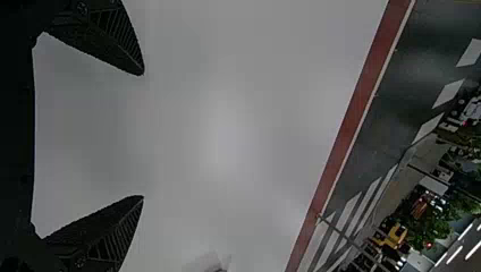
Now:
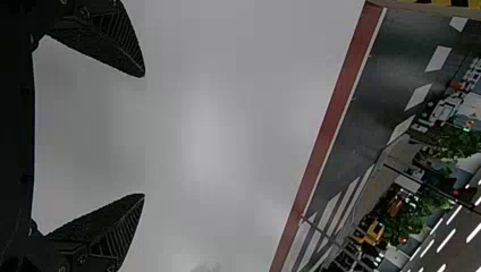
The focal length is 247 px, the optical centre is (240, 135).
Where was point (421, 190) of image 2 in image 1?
[448, 193]
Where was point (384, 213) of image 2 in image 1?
[406, 216]
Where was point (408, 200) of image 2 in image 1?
[434, 202]
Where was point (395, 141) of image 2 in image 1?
[420, 140]
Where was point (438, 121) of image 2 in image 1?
[470, 120]
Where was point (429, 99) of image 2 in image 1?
[460, 96]
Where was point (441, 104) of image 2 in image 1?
[474, 102]
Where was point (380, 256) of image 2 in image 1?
[402, 260]
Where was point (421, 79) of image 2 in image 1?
[452, 75]
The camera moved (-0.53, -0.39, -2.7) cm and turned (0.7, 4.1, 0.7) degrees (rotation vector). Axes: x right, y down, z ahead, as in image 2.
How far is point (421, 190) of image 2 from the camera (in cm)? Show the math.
Same point in image 1: (448, 193)
Lens distortion: small
Without the rotation = (448, 193) rotated by (-0.7, -4.1, -0.7) degrees = (421, 191)
Shift in y = 191 − 190 = 1 px, too small to triangulate
Depth by eye ≈ 1037.9 cm
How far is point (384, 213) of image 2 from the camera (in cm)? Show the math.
Same point in image 1: (406, 216)
Lens distortion: small
Without the rotation = (406, 216) rotated by (-0.7, -4.1, -0.7) degrees = (383, 214)
Shift in x = 383 − 384 = -1 px, too small to triangulate
Depth by eye ≈ 994.9 cm
